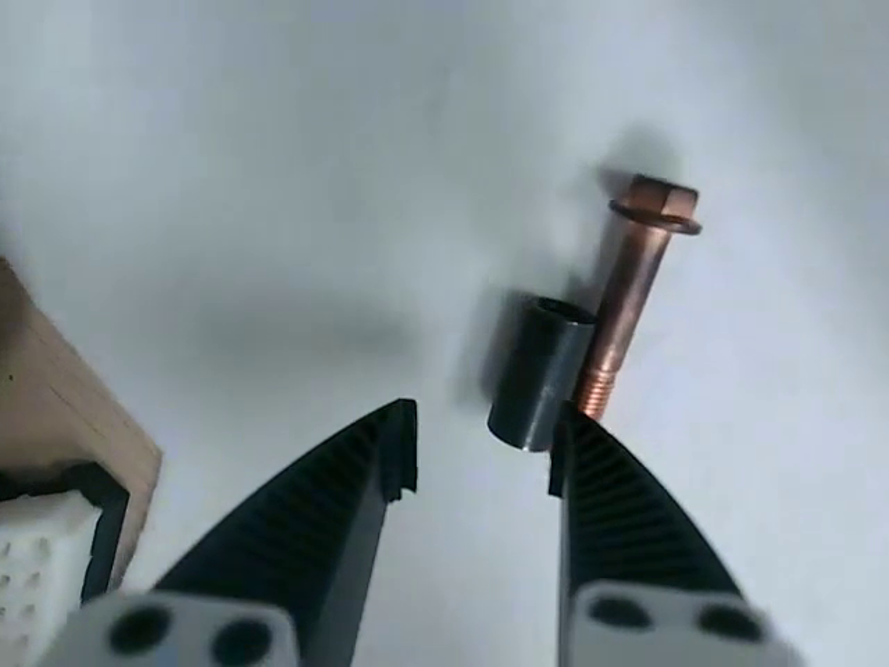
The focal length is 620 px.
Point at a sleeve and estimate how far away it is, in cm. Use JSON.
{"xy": [542, 373], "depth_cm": 14.2}
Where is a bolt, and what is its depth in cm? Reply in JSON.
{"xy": [632, 285], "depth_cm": 14.2}
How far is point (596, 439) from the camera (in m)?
0.123
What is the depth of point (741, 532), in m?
0.171
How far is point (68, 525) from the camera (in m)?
0.152
